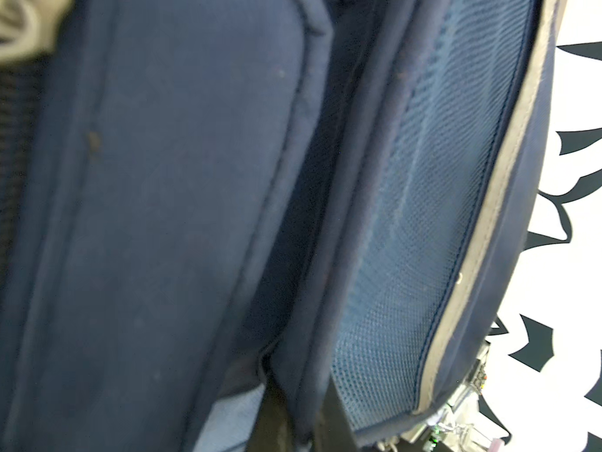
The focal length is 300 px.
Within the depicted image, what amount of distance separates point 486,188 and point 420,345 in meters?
0.076

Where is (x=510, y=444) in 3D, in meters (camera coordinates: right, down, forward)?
(0.468, 0.455, 0.697)

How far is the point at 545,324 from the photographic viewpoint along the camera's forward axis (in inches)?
24.24

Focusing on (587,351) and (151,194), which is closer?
(151,194)

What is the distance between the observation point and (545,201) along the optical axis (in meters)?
0.587

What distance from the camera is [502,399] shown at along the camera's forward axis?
69.6cm

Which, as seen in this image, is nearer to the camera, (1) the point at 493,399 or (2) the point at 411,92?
(2) the point at 411,92

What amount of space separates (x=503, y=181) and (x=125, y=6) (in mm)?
156

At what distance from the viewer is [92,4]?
0.139ft

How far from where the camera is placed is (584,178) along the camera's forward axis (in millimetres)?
540

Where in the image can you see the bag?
(184, 182)

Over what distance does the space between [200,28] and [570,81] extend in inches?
28.93

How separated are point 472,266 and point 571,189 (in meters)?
0.591

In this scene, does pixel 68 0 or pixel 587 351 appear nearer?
pixel 68 0

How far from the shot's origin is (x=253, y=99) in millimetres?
53

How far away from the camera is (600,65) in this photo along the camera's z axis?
1.646ft

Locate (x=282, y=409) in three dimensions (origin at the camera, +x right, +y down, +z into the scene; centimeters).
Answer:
(-0.4, 4.1, 7.4)

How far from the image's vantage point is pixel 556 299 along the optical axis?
596 mm
